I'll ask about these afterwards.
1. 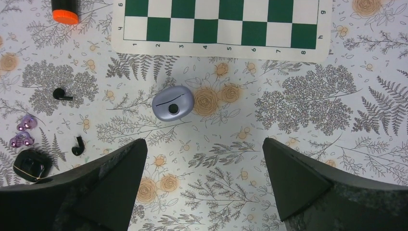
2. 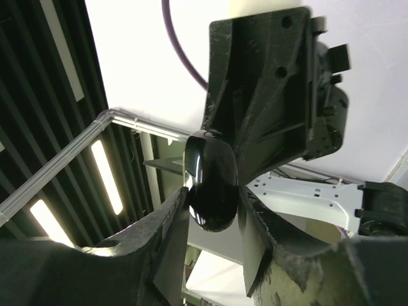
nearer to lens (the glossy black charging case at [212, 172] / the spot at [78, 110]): glossy black charging case at [212, 172]
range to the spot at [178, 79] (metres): 0.789
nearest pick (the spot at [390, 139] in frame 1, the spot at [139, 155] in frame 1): spot at [139, 155] in frame 1
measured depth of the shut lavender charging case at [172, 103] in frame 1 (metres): 0.300
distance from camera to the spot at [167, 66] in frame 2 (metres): 0.774
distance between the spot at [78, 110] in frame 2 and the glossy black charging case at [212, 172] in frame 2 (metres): 2.513
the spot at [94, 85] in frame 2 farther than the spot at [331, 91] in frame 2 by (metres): 2.120
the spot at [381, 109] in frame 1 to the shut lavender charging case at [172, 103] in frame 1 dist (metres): 0.311
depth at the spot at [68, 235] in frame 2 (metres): 2.921
